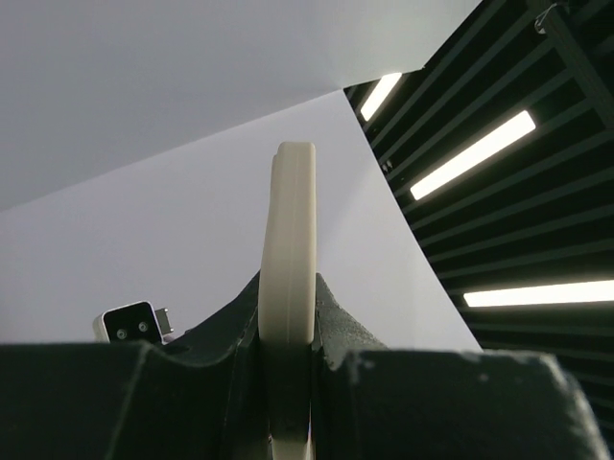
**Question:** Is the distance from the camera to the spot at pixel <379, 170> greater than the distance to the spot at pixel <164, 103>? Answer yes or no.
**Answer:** yes

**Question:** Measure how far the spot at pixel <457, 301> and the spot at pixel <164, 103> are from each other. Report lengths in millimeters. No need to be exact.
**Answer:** 2733

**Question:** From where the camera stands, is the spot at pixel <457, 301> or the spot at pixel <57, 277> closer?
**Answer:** spot at pixel <57, 277>

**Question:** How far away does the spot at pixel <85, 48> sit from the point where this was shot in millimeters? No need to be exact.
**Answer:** 494

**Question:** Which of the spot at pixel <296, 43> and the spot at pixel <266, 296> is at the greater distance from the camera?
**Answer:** spot at pixel <296, 43>

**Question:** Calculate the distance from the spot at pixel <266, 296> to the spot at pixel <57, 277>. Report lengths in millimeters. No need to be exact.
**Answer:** 851

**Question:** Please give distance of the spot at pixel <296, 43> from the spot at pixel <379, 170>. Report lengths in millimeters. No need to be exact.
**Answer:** 410

